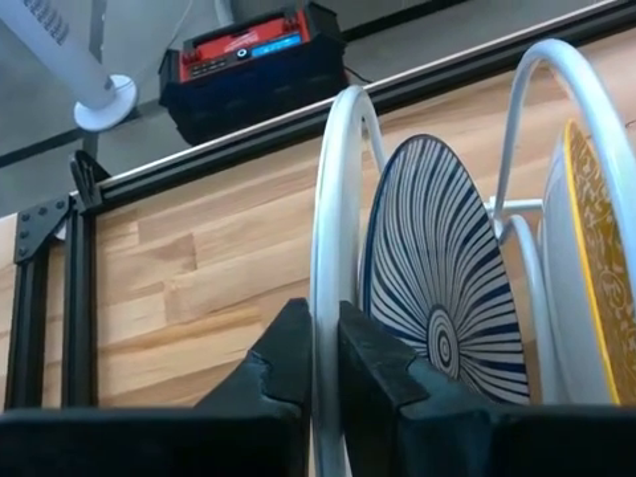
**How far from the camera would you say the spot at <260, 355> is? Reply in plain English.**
The spot at <260, 355> has a depth from the camera of 2.9 inches.

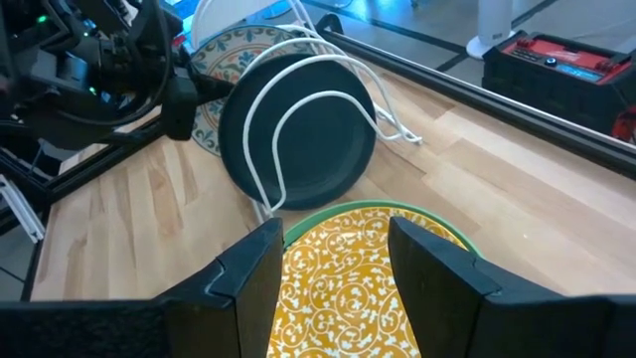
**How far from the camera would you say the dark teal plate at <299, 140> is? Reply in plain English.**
The dark teal plate at <299, 140> has a depth from the camera of 15.4 inches.

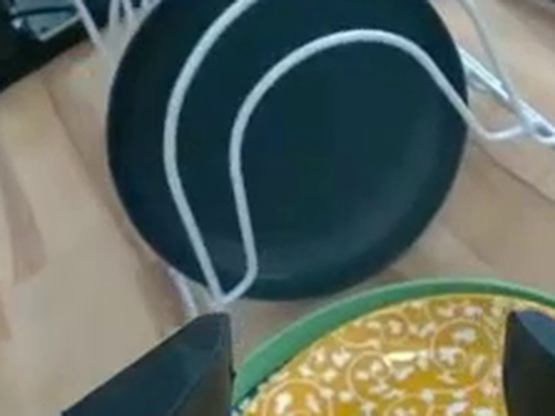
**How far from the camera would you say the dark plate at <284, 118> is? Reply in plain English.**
The dark plate at <284, 118> has a depth from the camera of 16.7 inches.

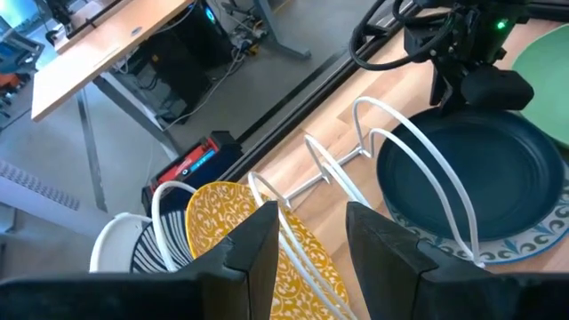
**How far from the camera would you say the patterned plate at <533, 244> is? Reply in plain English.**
The patterned plate at <533, 244> has a depth from the camera of 11.6 inches.

